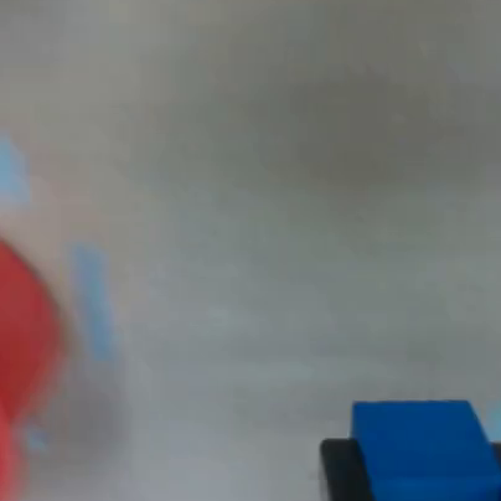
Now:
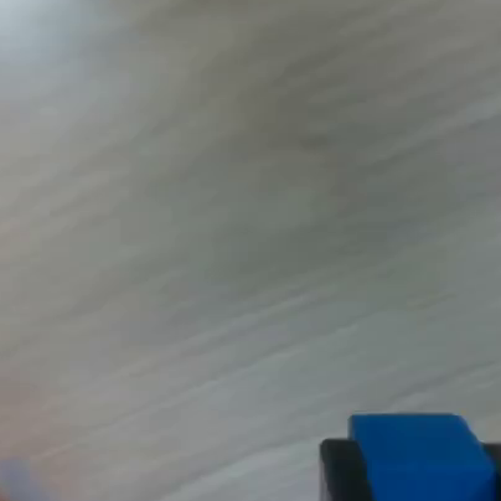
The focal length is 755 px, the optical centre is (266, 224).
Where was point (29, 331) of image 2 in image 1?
[200, 107]
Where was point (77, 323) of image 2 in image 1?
[259, 121]
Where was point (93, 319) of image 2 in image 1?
[279, 124]
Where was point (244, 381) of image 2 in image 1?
[405, 264]
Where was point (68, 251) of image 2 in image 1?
[293, 32]
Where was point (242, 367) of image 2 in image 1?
[411, 248]
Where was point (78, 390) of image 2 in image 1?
[221, 197]
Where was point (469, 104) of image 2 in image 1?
out of view
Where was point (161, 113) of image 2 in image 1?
out of view
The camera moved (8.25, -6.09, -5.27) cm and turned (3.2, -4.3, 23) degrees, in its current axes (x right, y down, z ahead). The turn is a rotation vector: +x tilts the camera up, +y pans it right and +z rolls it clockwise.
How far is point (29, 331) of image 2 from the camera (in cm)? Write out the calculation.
In image 1: (200, 107)
Lens distortion: small
Without the rotation = (200, 107) rotated by (-3.2, 4.3, -23) degrees = (224, 173)
Parallax in x = 224 - 29 = 195 px
Pixels from centre = 224 - 266 = -42 px
Depth = (focal length × move right - pixels from centre × move ahead) / parallax = (755 × 8.25 - (-42) × (-5.27)) / 195 = (6228.75 - 221.34) / 195 = 6007.41 / 195 = 30.8 cm
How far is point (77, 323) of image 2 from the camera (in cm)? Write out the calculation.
In image 1: (259, 121)
Lens distortion: small
Without the rotation = (259, 121) rotated by (-3.2, 4.3, -23) degrees = (283, 162)
Parallax in x = 283 - 77 = 206 px
Pixels from centre = 283 - 266 = 17 px
Depth = (focal length × move right - pixels from centre × move ahead) / parallax = (755 × 8.25 - 17 × (-5.27)) / 206 = (6228.75 - (-89.59)) / 206 = 6318.34 / 206 = 30.7 cm
